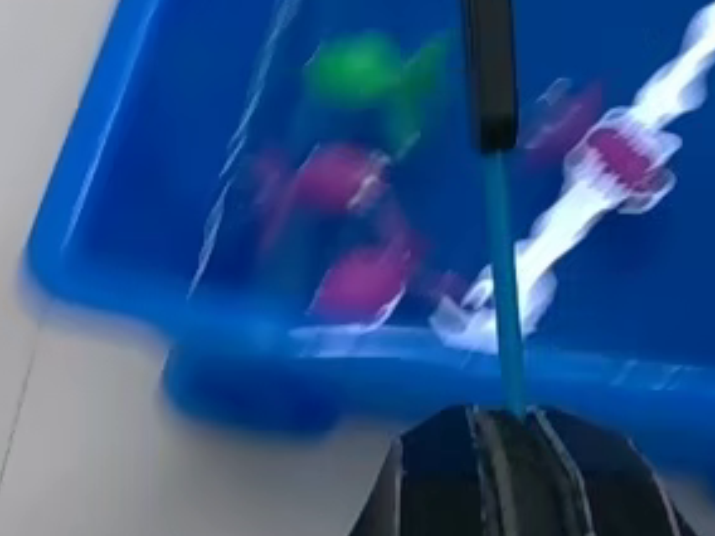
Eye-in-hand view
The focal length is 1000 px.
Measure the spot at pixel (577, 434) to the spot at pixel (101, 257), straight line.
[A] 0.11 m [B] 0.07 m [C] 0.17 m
[C] 0.17 m
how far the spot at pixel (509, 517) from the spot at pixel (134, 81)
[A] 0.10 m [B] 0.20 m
[B] 0.20 m
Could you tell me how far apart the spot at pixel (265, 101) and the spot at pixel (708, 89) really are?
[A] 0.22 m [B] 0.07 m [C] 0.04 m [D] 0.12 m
[D] 0.12 m
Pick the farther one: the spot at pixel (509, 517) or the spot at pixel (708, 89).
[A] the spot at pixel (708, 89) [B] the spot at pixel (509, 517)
[A] the spot at pixel (708, 89)
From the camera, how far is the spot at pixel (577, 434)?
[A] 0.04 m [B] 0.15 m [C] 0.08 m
[C] 0.08 m
